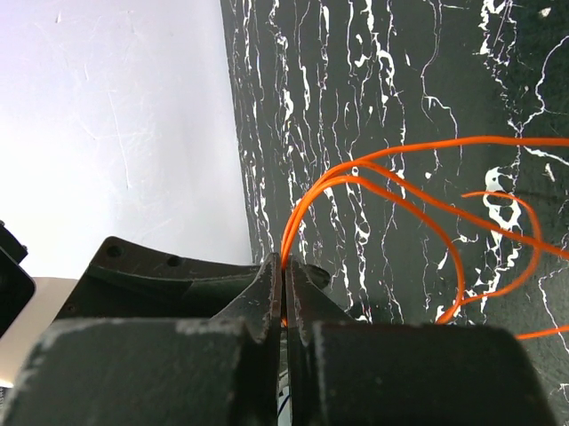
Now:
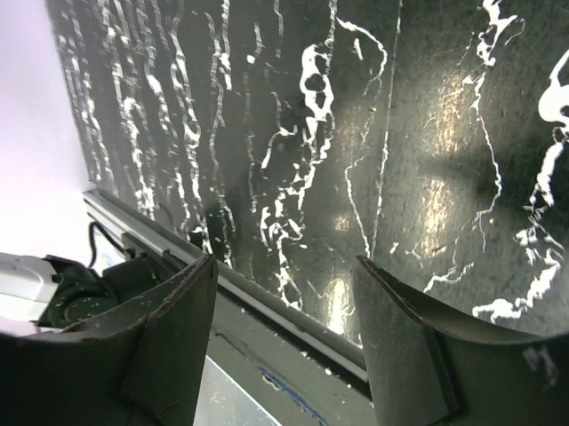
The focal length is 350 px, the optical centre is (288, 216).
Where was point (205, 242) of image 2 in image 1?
hidden
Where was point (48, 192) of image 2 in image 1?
hidden
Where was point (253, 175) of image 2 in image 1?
[427, 275]
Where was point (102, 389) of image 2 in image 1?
on the gripper
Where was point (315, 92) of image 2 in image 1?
[499, 207]
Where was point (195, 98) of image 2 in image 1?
[366, 204]
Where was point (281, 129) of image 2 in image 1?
[461, 235]
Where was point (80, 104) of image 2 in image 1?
[253, 200]
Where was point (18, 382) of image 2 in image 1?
on the gripper
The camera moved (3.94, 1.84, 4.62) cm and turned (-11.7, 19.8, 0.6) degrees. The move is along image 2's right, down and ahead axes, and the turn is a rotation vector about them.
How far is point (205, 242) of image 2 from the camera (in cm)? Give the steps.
In image 1: hidden, so can't triangulate
Estimated depth ≈ 37.8 cm
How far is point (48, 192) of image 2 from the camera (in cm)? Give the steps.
In image 1: hidden, so can't triangulate
Estimated depth ≈ 65.1 cm
